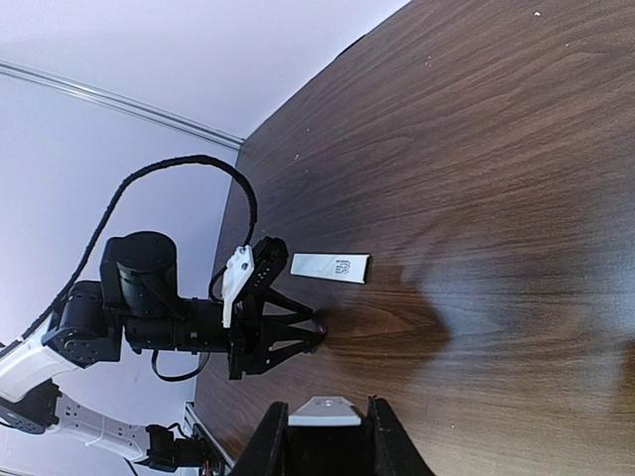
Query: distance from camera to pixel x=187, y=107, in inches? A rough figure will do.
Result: 31 in
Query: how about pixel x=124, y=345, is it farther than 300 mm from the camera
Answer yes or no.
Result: yes
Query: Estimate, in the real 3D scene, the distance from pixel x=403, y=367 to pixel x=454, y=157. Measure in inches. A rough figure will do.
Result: 7 in
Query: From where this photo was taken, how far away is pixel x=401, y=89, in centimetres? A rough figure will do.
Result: 36 cm
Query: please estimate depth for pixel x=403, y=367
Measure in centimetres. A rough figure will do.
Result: 26 cm
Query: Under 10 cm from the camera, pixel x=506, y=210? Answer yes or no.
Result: no
